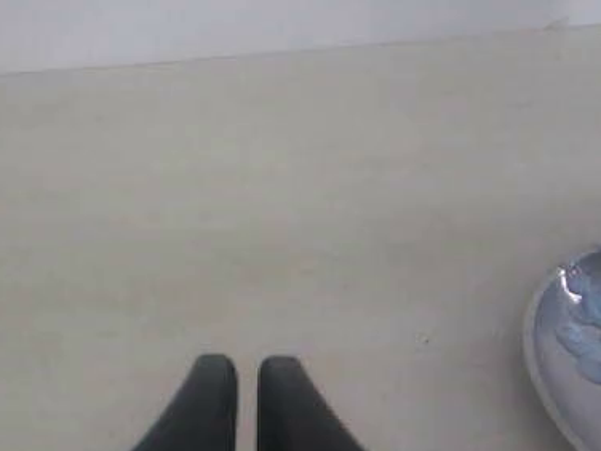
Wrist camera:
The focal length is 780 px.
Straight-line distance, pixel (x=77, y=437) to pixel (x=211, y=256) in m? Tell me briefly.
From pixel (x=77, y=437) to pixel (x=211, y=256) it is 0.119 m.
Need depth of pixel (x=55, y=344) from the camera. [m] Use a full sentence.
From the viewpoint of this photo, pixel (x=55, y=344) is 0.331 m away.
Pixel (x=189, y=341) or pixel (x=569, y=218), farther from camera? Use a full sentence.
Between pixel (x=569, y=218) and pixel (x=189, y=341), the one that lies farther from the camera is pixel (x=569, y=218).
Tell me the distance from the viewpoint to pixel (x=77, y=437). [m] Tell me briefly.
The range from the camera to pixel (x=77, y=437) is 0.290 m.
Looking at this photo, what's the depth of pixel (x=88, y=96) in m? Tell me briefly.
The range from the camera to pixel (x=88, y=96) is 0.534 m.
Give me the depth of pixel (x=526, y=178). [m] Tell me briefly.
The distance between the lens and pixel (x=526, y=178) is 0.440 m.
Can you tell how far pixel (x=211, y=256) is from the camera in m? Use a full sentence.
The distance between the camera and pixel (x=211, y=256) comes out to 0.383 m.
